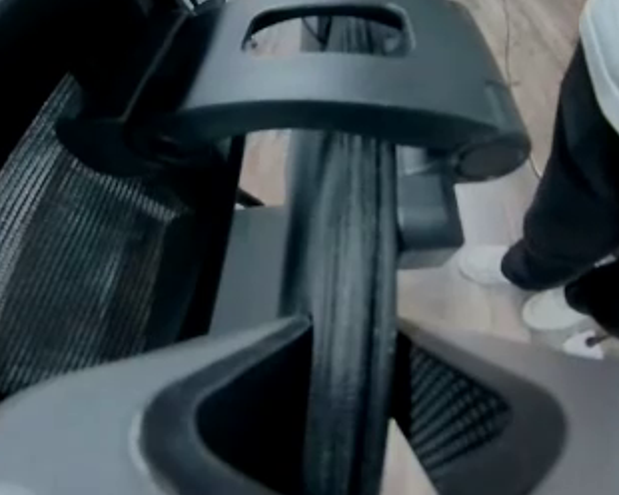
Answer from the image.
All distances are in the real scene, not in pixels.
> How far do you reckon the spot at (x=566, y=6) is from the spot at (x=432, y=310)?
around 165.1cm
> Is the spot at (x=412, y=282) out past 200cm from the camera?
no
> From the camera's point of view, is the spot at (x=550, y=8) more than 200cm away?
no
